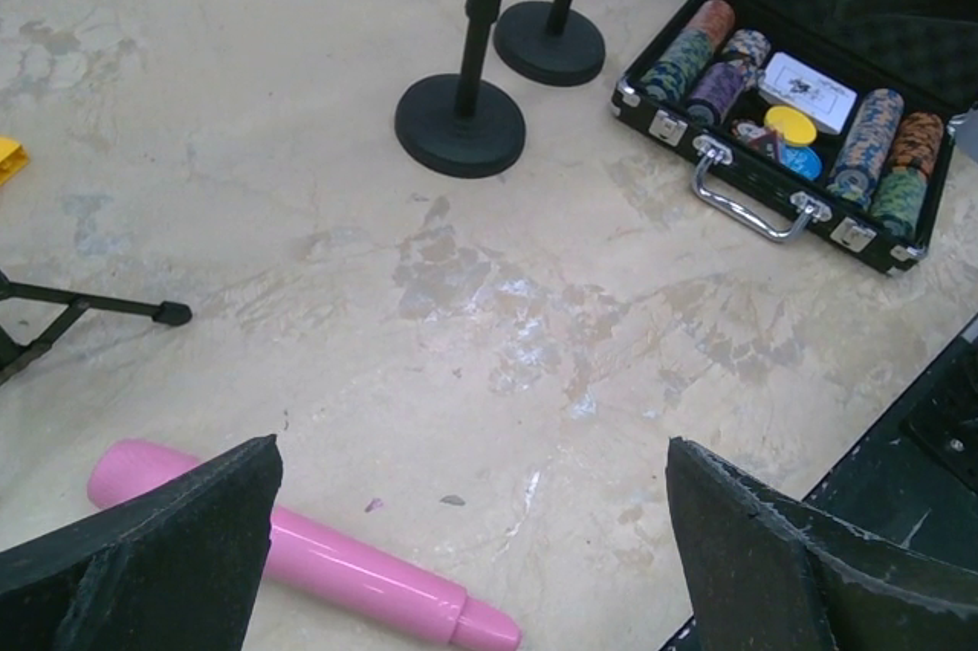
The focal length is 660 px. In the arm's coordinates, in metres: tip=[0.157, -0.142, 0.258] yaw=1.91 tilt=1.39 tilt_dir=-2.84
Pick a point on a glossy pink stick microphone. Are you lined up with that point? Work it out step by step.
Glossy pink stick microphone: pixel (341, 567)
Where the gripper would land, going straight down: (409, 611)
Error right in the picture ≈ -0.036 m
Error up in the picture ≈ 0.019 m
Picture right, in the arm's axes = (cos(yaw), sin(yaw)) = (cos(1.91), sin(1.91)) = (-0.333, 0.943)
Picture up, in the arm's axes = (-sin(yaw), cos(yaw)) = (-0.943, -0.333)
Move = error right · picture right + error up · picture up = -0.036 · (-0.333, 0.943) + 0.019 · (-0.943, -0.333) = (-0.006, -0.040) m
New position = tip + move = (0.157, -0.142) + (-0.006, -0.040) = (0.151, -0.182) m
Length of the move = √((-0.006)² + (-0.040)²) = 0.040 m
Lined up (within 0.02 m)? 0.040 ≥ 0.02, so no
